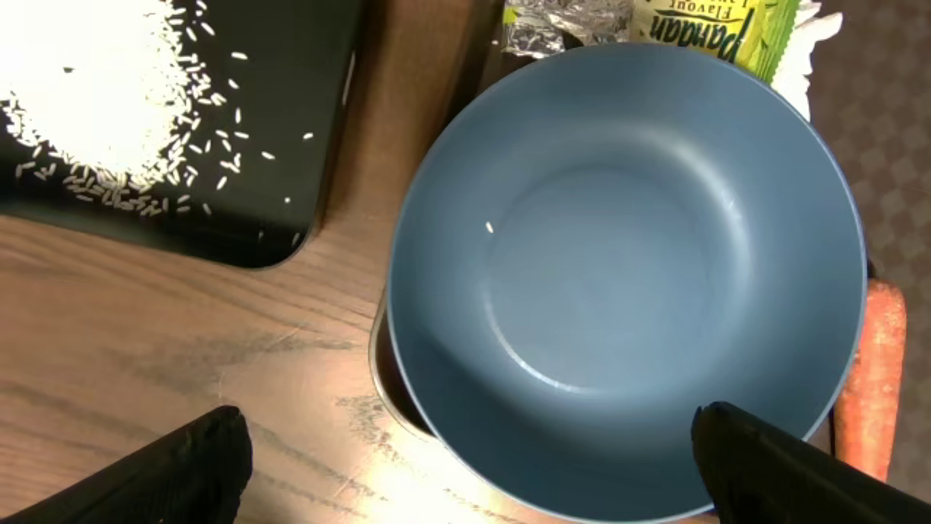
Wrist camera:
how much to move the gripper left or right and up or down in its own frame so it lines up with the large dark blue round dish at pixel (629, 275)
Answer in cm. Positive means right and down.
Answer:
[8.3, 4.0]
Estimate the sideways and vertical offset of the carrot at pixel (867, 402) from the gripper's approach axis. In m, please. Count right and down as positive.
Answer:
[0.197, 0.091]
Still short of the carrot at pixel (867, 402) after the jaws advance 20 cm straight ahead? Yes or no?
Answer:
No.
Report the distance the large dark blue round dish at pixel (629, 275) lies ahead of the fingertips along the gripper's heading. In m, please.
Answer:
0.144
